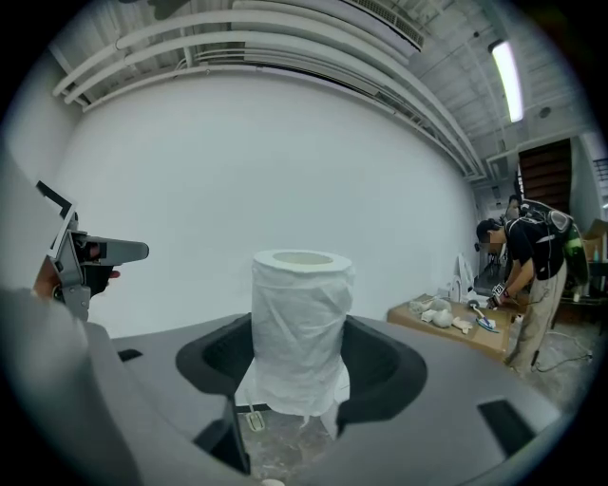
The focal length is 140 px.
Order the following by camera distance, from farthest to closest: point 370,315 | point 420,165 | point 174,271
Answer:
point 420,165
point 370,315
point 174,271

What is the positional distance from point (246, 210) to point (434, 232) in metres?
1.741

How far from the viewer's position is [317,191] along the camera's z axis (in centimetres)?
80.3

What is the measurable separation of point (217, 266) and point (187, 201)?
364 mm

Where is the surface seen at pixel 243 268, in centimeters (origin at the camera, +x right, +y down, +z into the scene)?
(-29.1, 11.8, 66.2)

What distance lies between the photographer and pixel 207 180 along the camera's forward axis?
625mm

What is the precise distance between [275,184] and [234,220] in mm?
286

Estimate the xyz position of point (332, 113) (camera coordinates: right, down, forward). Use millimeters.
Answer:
(222, -1025, 883)

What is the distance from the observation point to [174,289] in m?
0.555

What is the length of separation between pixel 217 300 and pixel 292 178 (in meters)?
0.749

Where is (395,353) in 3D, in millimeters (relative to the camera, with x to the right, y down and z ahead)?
(45, 54, 53)

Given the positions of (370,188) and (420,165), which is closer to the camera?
(370,188)

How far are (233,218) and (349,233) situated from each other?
25.81 inches

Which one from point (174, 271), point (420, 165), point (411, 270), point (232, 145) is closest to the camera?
point (174, 271)

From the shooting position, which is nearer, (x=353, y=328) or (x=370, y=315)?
(x=353, y=328)

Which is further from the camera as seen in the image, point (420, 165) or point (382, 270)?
point (420, 165)

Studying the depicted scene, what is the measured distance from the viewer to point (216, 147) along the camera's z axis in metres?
0.639

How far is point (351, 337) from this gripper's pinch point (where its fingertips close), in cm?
4.6

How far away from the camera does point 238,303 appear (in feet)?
2.110

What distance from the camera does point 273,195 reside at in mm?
722

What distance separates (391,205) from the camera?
991 mm

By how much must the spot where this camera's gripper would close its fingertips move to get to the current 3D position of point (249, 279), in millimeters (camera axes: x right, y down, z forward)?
(-259, 122, 561)

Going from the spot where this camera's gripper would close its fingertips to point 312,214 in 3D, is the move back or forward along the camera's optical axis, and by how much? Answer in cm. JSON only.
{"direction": "forward", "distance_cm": 67.6}

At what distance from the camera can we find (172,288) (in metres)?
0.552

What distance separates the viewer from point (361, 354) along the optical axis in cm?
7.6

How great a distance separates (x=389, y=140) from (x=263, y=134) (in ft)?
3.764

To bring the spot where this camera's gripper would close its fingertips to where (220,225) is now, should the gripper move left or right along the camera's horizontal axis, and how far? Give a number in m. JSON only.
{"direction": "left", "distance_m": 0.396}
